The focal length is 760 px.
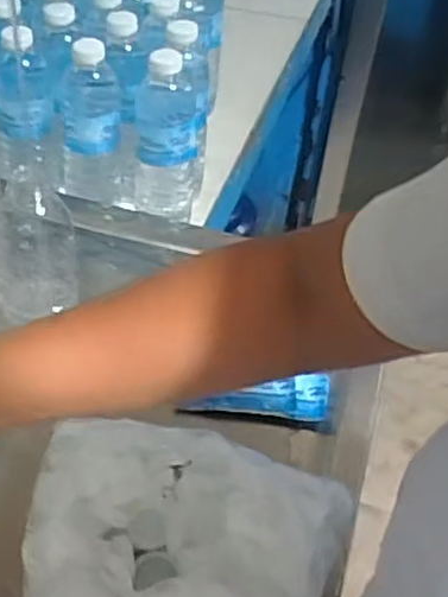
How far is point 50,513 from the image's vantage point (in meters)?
0.504

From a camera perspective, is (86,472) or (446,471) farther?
(86,472)

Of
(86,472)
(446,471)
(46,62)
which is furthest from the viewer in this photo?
(46,62)

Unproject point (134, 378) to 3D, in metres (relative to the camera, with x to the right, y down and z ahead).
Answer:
(-0.050, 0.043, 0.415)

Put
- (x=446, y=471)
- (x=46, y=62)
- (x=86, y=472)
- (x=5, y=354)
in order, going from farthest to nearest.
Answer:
1. (x=46, y=62)
2. (x=86, y=472)
3. (x=5, y=354)
4. (x=446, y=471)

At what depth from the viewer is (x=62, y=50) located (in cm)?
76.7

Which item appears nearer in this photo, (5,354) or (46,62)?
(5,354)

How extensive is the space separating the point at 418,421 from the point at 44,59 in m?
0.502

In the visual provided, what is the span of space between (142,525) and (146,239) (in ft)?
1.066

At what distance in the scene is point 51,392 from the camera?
403 mm

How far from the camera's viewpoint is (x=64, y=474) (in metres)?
0.524

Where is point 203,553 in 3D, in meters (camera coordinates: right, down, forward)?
(-0.015, 0.170, 0.515)

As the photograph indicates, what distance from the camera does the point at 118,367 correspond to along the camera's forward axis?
411mm

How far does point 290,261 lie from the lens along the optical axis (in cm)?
42.3

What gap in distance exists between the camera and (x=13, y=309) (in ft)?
1.844

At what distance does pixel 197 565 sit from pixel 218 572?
0.048 feet

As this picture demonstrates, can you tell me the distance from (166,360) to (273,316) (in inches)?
2.47

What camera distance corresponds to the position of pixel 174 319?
0.417 m

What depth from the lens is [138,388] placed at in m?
0.417

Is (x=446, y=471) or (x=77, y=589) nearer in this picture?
(x=446, y=471)

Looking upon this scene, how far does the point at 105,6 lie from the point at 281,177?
96.6 centimetres

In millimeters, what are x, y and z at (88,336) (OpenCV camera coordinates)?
(-74, 20, 406)

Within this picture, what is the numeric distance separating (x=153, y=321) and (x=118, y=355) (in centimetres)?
2.7
